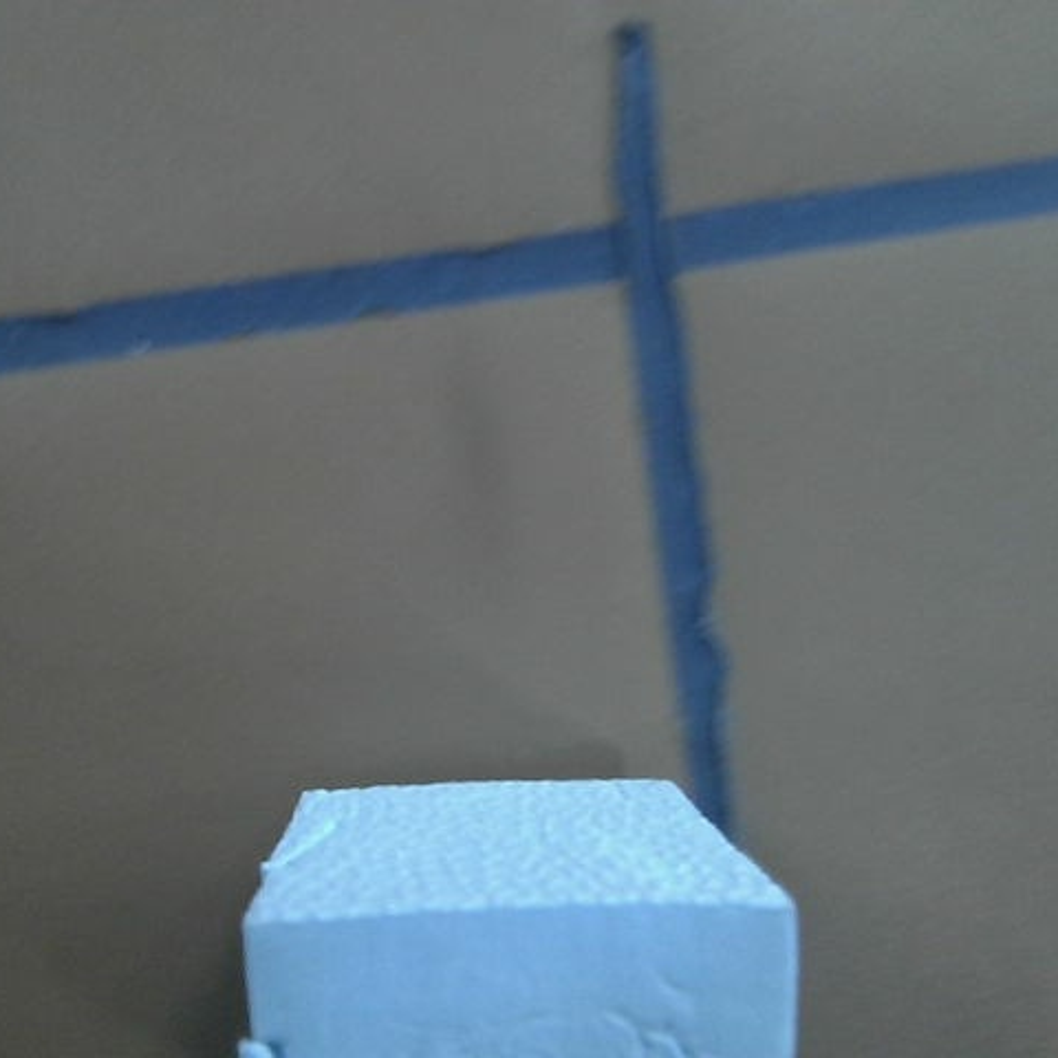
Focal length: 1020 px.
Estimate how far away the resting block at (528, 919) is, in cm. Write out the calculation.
True size ≈ 6.9 cm
Edges: (245, 919), (794, 919)
Size in the image = 794 - 245 = 549 px
Depth = focal length · true size / size in the image = 1020 · 6.9 / 549 = 12.8 cm
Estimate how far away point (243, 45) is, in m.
0.174
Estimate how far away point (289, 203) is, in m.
0.176
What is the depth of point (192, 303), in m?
0.177
